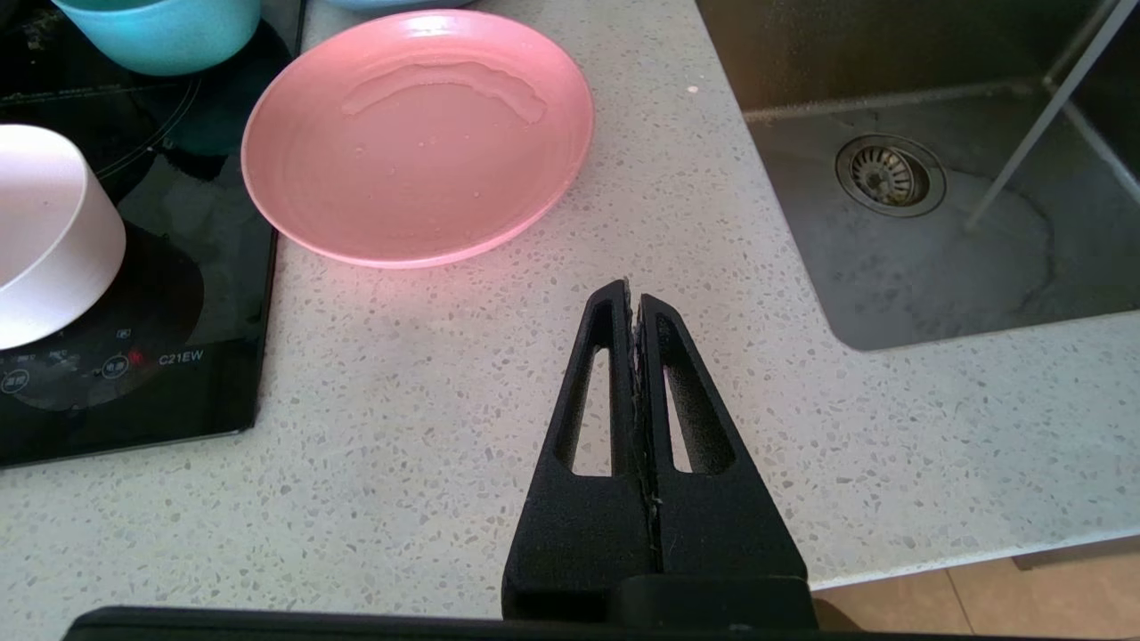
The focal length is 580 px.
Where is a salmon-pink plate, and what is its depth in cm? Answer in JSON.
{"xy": [418, 133], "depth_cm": 36.8}
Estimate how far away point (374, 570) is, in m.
0.248
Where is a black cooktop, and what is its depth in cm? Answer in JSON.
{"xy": [134, 357], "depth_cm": 29.6}
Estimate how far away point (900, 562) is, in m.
0.244
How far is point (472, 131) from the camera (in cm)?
36.6
